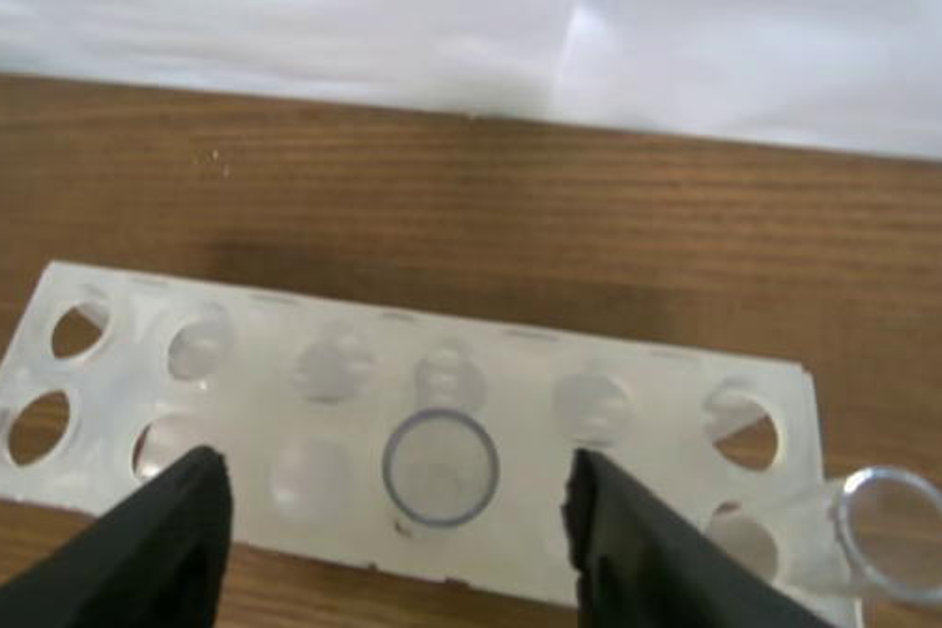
(1) the test tube located at (442, 453) how wide
Answer in centimetres.
Solution: I'd say 2.4 centimeters.
(2) What's the depth of the test tube located at (442, 453) in this frame? Answer in centimetres.
Solution: The camera is 12.9 centimeters from the test tube located at (442, 453).
